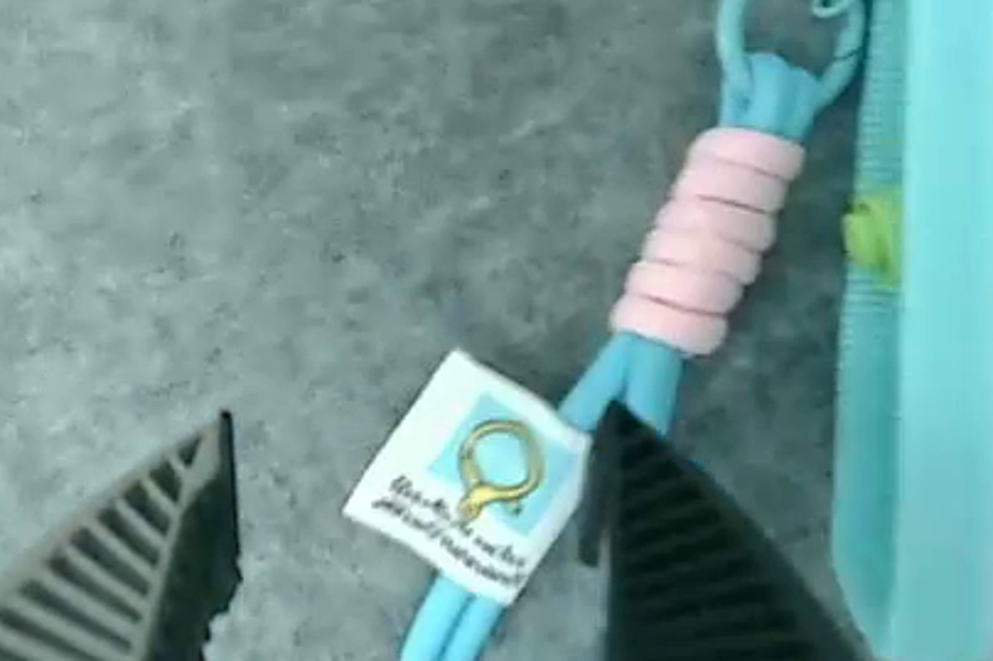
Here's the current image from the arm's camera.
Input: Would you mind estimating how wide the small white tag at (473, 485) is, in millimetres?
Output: 28
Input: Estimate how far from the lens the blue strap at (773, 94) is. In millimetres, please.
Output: 152
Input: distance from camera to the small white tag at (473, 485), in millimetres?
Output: 165
